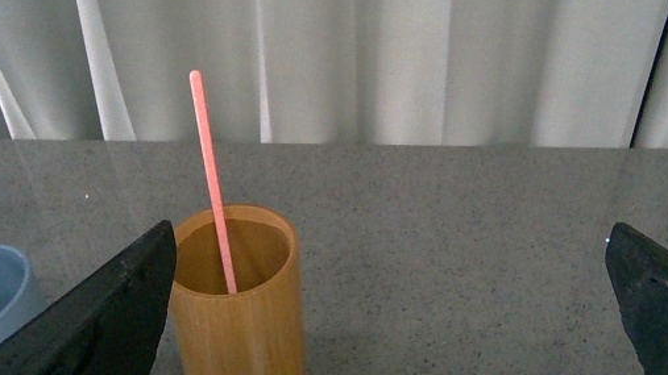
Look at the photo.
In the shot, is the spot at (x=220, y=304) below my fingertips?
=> Yes.
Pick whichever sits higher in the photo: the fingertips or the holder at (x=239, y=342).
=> The fingertips.
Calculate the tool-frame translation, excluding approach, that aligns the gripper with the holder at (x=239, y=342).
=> Left: 6.3 cm, then down: 18.6 cm.
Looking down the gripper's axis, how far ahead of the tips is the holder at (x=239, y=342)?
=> 11.4 cm.
